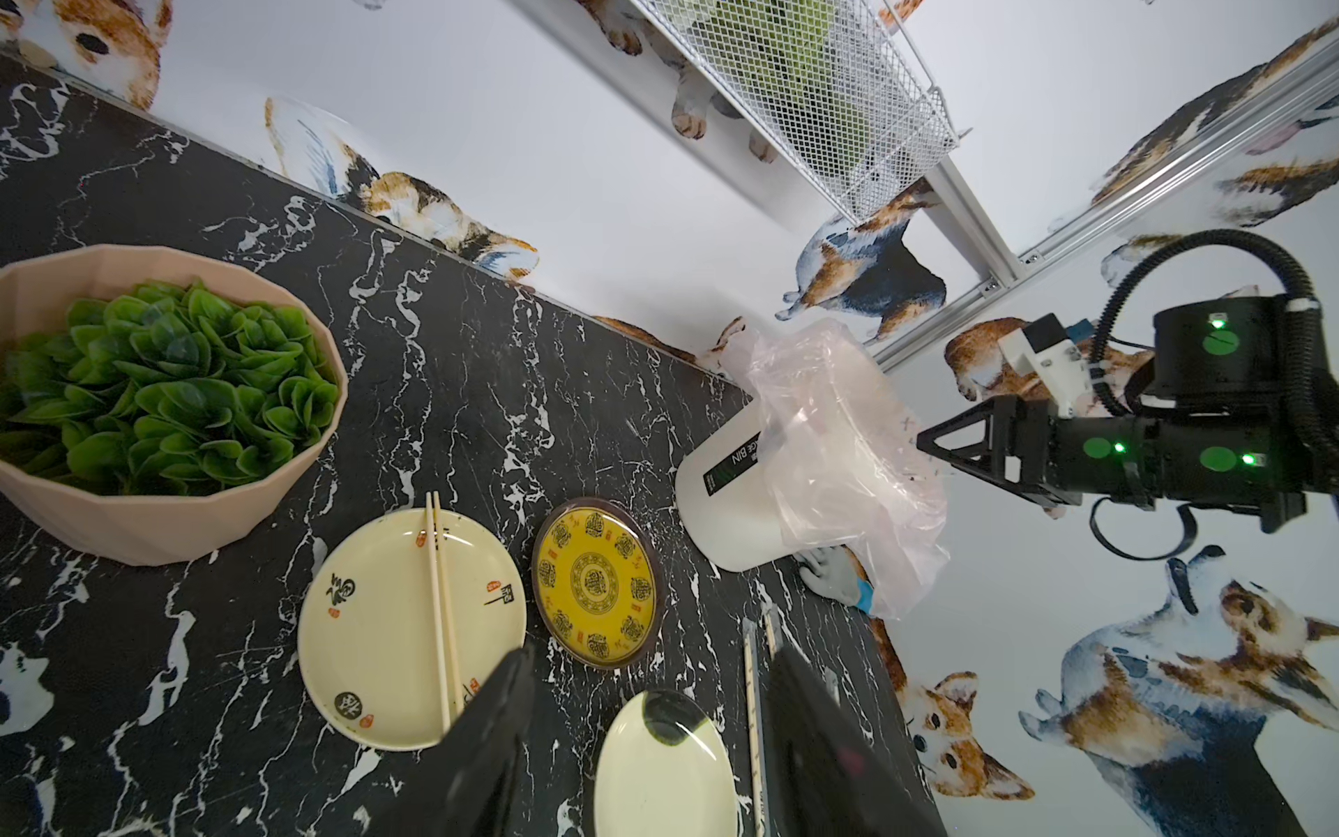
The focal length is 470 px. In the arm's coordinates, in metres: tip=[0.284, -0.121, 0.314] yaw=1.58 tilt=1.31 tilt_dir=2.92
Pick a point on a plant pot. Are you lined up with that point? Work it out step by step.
Plant pot: pixel (137, 530)
Spot straight below the gripper: (311, 804)
Error right in the image ≈ -0.124 m
Error up in the image ≈ 0.080 m
Image right, in the arm's axes = (cos(yaw), sin(yaw)) = (cos(1.58), sin(1.58)) = (-0.009, 1.000)
Image up, in the arm's axes = (-sin(yaw), cos(yaw)) = (-1.000, -0.009)
Move = error right * image right + error up * image up = -0.124 * (-0.009, 1.000) + 0.080 * (-1.000, -0.009) = (-0.079, -0.125) m
Target = tip + move = (0.284, -0.121) + (-0.079, -0.125) = (0.205, -0.246) m
Distance to move = sqrt((-0.079)^2 + (-0.125)^2) = 0.148 m
Lined up (within 0.02 m)? 0.148 >= 0.02, so no
